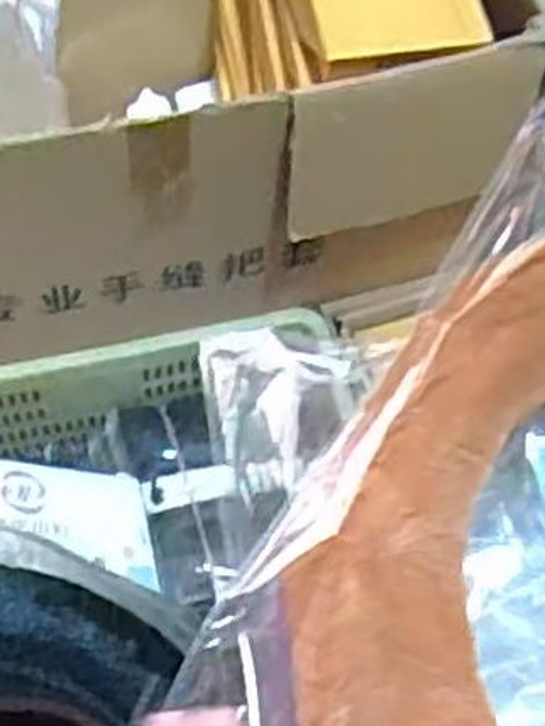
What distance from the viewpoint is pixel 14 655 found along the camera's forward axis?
2.380ft

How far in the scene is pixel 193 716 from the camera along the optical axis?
14.05 inches

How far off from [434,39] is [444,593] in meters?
0.680

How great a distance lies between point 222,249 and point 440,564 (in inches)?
27.77

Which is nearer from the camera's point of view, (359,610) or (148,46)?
(359,610)

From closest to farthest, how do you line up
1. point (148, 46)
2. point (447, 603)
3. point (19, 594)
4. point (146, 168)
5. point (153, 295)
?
1. point (447, 603)
2. point (19, 594)
3. point (146, 168)
4. point (153, 295)
5. point (148, 46)

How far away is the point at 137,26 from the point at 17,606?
2.746ft

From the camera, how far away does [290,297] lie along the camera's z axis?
1180 millimetres

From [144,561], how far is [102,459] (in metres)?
0.166

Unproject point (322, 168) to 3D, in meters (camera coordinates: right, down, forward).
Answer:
(0.042, -0.169, 1.009)

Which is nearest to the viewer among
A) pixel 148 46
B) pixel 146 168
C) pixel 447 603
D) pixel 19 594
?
pixel 447 603

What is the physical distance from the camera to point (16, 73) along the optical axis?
1.179 m

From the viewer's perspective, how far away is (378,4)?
39.40 inches

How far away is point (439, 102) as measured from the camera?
99.1 cm

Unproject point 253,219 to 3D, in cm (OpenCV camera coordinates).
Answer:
(-2.0, -13.2, 105.6)

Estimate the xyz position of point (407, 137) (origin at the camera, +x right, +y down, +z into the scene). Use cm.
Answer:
(11.4, -19.3, 100.8)

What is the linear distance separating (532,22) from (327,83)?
18.2 centimetres

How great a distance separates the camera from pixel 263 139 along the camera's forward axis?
97.5 cm

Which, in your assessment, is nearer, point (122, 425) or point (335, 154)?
point (335, 154)

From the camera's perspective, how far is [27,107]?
1.202 metres

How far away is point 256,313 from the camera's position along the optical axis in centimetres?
117.3

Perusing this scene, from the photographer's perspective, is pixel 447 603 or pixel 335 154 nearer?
pixel 447 603

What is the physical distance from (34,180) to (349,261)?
36.0 centimetres
